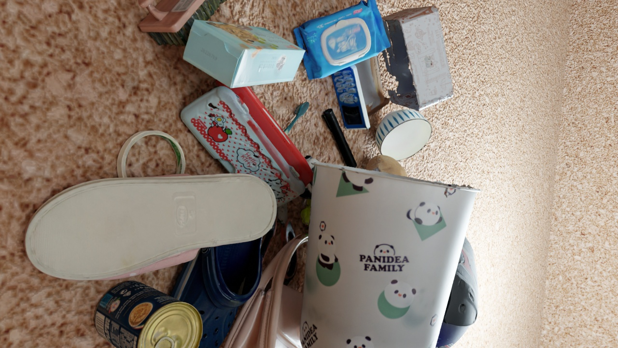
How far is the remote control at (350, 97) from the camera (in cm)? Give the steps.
Opposite edges: (343, 69), (358, 129)
Physical span across the view ≈ 11.4 cm
Apparent span = √((358 - 343)² + (129 - 69)²) = 62 px
Focal length ≈ 440 px
Depth = focal length · physical span / apparent span = 440 · 11.4 / 62 = 80.9 cm
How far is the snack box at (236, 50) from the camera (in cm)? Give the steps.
Opposite edges: (184, 49), (300, 64)
Physical span across the view ≈ 15.0 cm
Apparent span = √((300 - 184)² + (64 - 49)²) = 117 px
Depth = focal length · physical span / apparent span = 440 · 15.0 / 117 = 56.4 cm
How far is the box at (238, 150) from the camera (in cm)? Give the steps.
Opposite edges: (207, 92), (290, 201)
Physical span across the view ≈ 19.4 cm
Apparent span = √((290 - 207)² + (201 - 92)²) = 137 px
Depth = focal length · physical span / apparent span = 440 · 19.4 / 137 = 62.3 cm
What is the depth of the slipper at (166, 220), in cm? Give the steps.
Opposite edges: (25, 236), (275, 213)
Physical span across the view ≈ 29.0 cm
Apparent span = √((275 - 25)² + (236 - 213)²) = 251 px
Depth = focal length · physical span / apparent span = 440 · 29.0 / 251 = 50.8 cm
